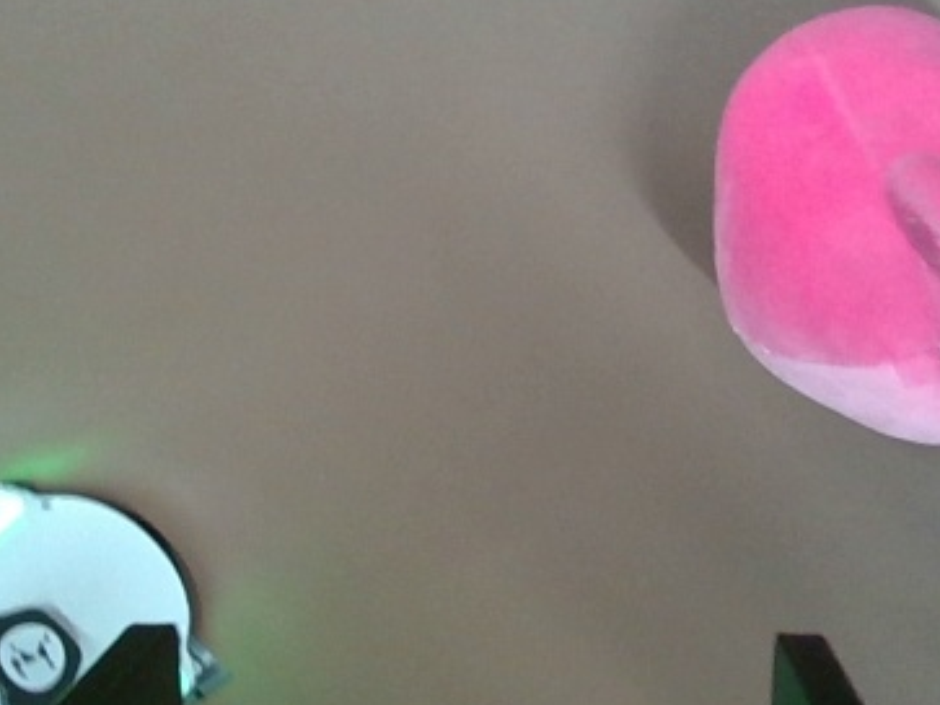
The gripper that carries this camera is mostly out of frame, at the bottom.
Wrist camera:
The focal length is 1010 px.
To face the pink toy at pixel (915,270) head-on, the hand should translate 13.4 centimetres to the right and 6.2 centimetres up.
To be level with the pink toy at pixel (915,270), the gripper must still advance 17.3 centimetres.
